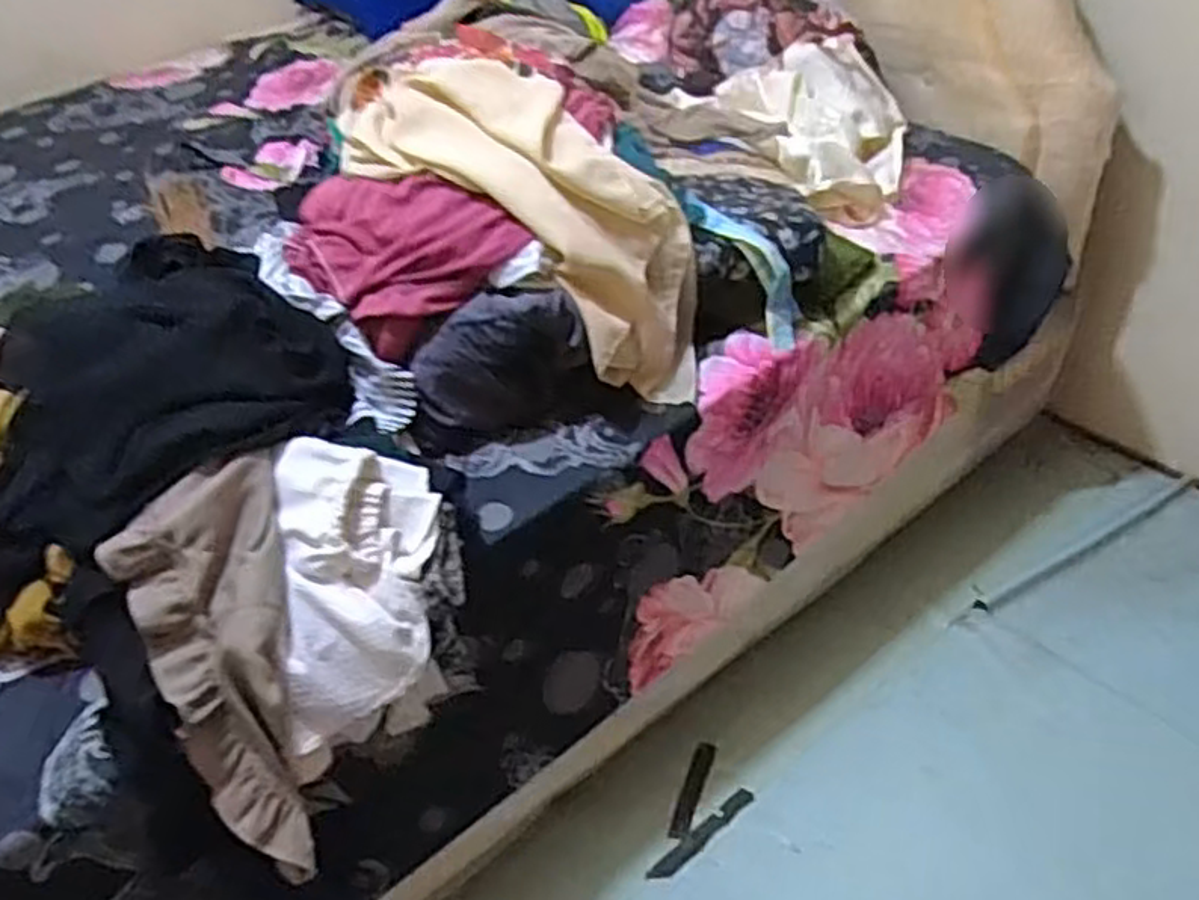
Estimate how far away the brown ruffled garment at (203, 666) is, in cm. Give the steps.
Endpoints: (241, 456), (293, 882)
Actual size ≈ 36.6 cm
Size in pixels = sqrt((293 - 241)^2 + (882 - 456)^2) = 429 px
Focal length ≈ 1000 px
Distance = focal length * actual size / size in pixels = 1000 * 36.6 / 429 = 85.3 cm
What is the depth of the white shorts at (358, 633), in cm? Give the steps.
Endpoints: (299, 437), (319, 776)
Actual size ≈ 30.4 cm
Size in pixels = sqrt((319 - 299)^2 + (776 - 437)^2) = 340 px
Distance = focal length * actual size / size in pixels = 1000 * 30.4 / 340 = 89.4 cm
